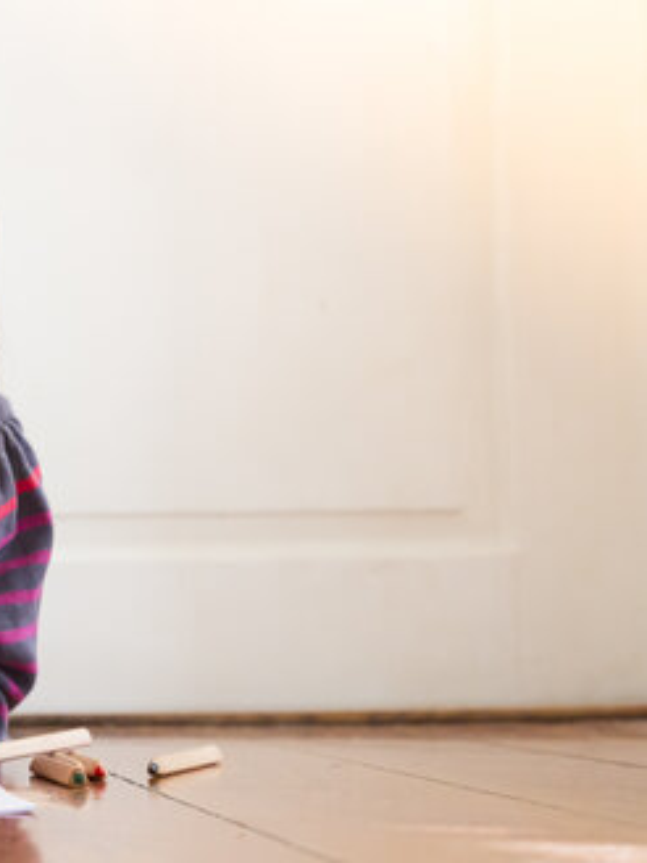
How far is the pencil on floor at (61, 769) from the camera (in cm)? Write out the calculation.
Edges: (30, 762), (86, 779)
True size ≈ 2.9 cm
Apparent size = √((86 − 30)² + (779 − 762)²) = 59 px
Focal length ≈ 2690 px
Distance from the camera = focal length × true size ÷ apparent size = 2690 × 2.9 ÷ 59 = 132.2 cm
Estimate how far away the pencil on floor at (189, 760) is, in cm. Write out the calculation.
Edges: (147, 770), (223, 753)
True size ≈ 4.0 cm
Apparent size = √((223 − 147)² + (770 − 753)²) = 78 px
Distance from the camera = focal length × true size ÷ apparent size = 2690 × 4.0 ÷ 78 = 137.9 cm
